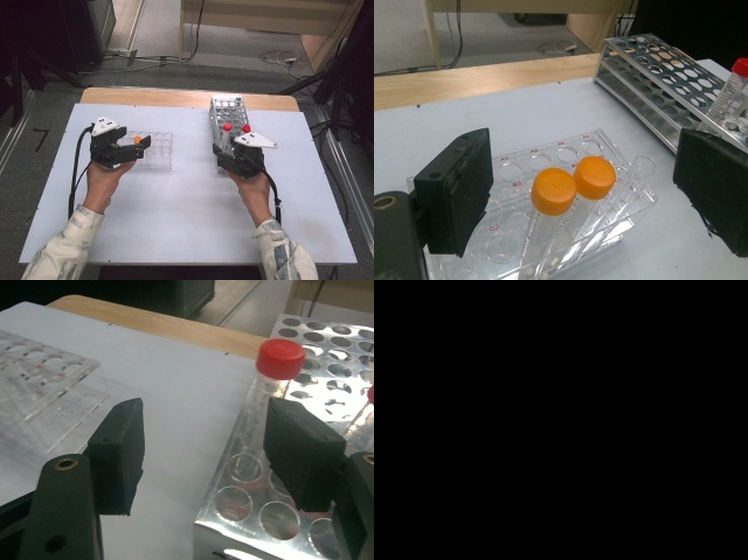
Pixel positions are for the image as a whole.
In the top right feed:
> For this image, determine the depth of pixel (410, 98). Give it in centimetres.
It's 34.2cm away.
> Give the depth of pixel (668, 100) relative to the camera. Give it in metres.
Close to 0.331m.
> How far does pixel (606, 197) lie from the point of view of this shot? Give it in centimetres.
Somewhere near 18.1cm.
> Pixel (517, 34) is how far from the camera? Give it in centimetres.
Looks like 205.0cm.
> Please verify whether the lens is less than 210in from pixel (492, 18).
Yep.
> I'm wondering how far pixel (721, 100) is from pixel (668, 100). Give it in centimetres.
Looks like 7.4cm.
